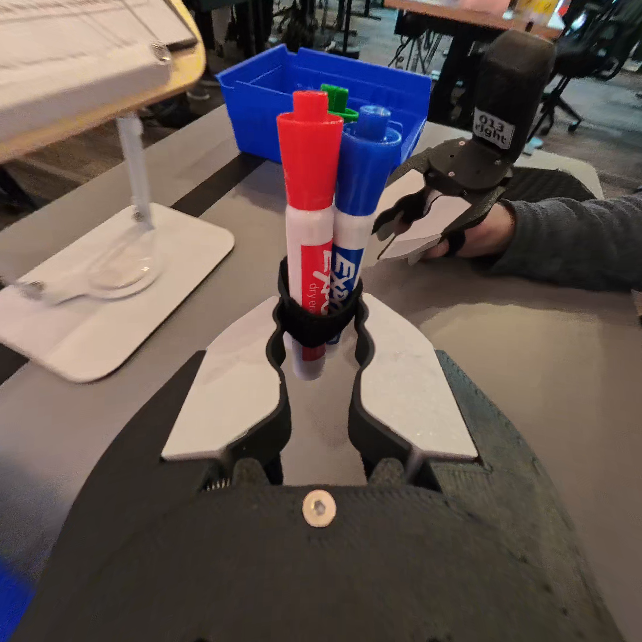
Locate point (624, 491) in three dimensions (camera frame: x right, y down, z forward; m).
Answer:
(0.251, 0.141, 0.223)

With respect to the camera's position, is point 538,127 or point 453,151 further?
point 538,127

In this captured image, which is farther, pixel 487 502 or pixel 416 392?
pixel 416 392

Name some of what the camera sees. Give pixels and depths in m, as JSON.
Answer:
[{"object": "small white sticker", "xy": [492, 129], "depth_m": 0.235}, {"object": "sheet", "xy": [69, 45], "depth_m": 0.178}, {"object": "red marker", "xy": [309, 208], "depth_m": 0.082}, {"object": "blue marker", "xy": [361, 194], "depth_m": 0.083}]

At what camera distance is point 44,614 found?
40mm

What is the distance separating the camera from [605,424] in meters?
0.253

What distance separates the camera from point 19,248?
1.049ft

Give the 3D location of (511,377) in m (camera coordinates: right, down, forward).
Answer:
(0.193, 0.057, 0.273)

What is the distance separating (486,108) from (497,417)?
10.55 inches

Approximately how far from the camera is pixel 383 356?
8.7cm

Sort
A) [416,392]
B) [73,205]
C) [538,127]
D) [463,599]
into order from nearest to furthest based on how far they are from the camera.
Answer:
[463,599] < [416,392] < [73,205] < [538,127]

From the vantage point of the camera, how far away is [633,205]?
309 mm

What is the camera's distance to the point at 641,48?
1930 millimetres

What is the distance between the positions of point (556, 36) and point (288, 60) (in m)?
1.318

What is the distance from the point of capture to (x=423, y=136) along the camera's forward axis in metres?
0.561

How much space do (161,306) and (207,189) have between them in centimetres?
22.2

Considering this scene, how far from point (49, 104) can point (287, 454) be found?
281 millimetres

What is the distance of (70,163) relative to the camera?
5.484 feet
